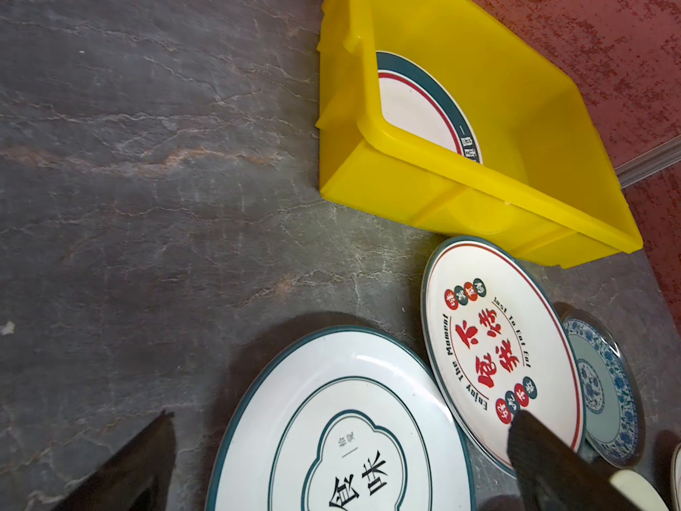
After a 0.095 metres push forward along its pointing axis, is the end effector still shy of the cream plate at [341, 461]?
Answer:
no
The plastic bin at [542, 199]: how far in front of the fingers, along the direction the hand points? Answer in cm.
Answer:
Around 20.6 centimetres to go.
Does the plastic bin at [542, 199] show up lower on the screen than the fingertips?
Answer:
No.
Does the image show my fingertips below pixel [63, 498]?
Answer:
No.
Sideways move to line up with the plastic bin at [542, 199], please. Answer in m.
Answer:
0.171 metres to the right, approximately.
